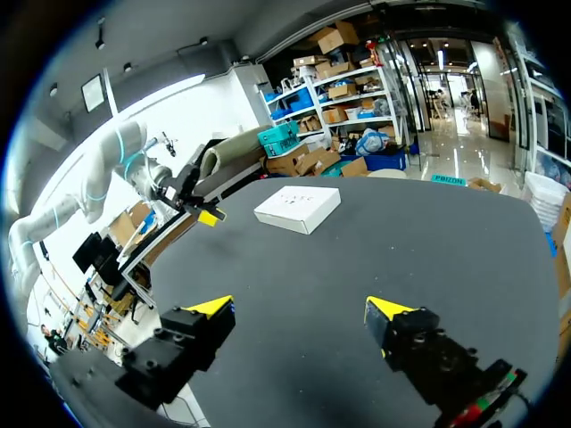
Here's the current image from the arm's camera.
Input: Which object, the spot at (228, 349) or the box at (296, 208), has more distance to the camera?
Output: the box at (296, 208)
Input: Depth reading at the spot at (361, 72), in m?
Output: 1.700 m
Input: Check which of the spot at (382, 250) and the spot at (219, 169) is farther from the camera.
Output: the spot at (219, 169)
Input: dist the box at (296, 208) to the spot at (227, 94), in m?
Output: 3.738 m
